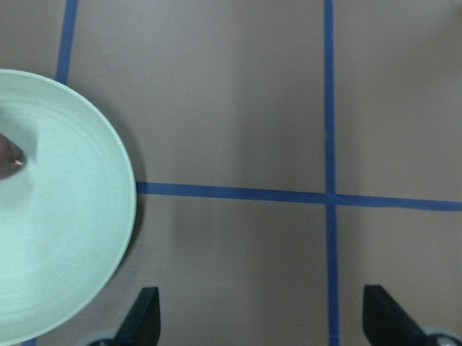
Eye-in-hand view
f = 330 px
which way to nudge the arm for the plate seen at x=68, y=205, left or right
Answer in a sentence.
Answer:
Horizontally, the plate seen at x=68, y=205 is offset from the gripper to the left.
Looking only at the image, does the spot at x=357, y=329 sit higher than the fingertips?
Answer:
No.
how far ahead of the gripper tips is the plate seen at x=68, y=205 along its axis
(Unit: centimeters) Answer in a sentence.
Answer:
For the fingertips to be even with the plate seen at x=68, y=205, the arm must advance 10.9 cm.
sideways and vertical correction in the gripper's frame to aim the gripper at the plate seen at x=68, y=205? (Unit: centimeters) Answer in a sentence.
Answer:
The alignment correction needed for the plate seen at x=68, y=205 in the gripper frame is 14.4 cm to the left and 2.1 cm up.
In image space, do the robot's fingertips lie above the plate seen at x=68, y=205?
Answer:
No.
